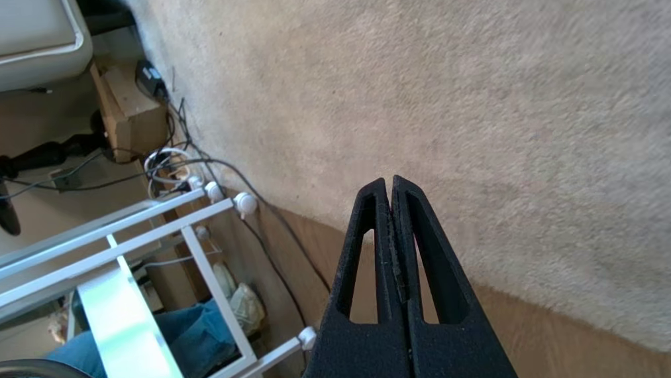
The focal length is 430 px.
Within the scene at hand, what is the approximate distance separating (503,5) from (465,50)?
0.155 feet

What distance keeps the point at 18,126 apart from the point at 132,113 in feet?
2.29

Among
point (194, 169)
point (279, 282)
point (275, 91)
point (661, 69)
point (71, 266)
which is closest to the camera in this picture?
point (661, 69)

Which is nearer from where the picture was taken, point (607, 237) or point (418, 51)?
point (607, 237)

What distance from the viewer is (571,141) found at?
295mm

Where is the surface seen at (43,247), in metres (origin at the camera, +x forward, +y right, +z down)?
(1.366, -0.911, 0.185)

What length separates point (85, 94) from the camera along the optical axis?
67.68 inches

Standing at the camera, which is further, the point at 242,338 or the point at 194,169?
the point at 194,169

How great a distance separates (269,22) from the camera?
0.60 m

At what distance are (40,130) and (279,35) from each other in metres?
1.50

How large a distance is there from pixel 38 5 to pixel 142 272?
1.14 meters

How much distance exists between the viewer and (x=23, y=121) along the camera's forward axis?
163.6cm

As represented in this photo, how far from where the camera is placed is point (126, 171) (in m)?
1.87

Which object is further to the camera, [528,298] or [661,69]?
[528,298]

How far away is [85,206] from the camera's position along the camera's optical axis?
6.109 ft

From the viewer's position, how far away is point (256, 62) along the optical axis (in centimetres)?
68.3

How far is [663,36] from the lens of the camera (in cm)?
23.0

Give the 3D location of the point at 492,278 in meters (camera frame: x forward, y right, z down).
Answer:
(0.413, 0.155, 0.089)

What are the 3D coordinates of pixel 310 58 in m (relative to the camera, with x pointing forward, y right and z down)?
(0.542, -0.030, -0.159)

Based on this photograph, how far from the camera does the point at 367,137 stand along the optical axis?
1.656 feet

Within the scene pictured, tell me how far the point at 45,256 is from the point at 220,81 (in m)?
0.69

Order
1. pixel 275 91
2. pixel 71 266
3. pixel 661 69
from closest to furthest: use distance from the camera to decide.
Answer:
1. pixel 661 69
2. pixel 275 91
3. pixel 71 266

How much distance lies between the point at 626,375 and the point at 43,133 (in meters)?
1.93
